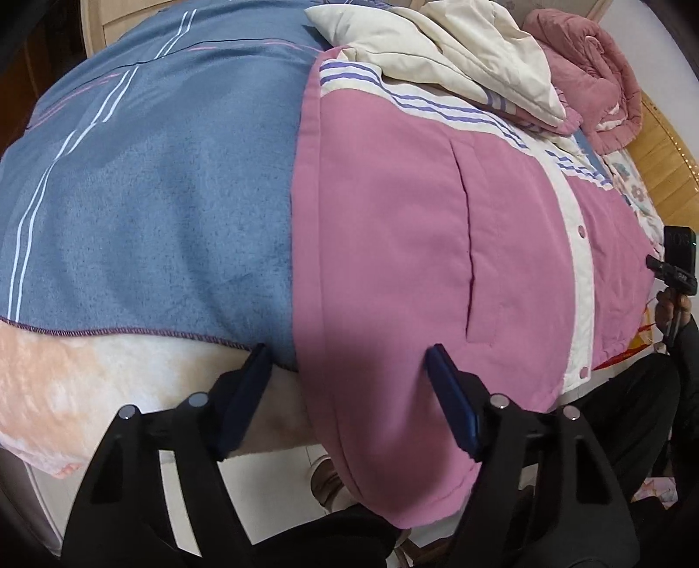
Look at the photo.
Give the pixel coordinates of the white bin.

No white bin in this image

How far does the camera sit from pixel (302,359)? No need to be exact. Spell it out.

Ten centimetres

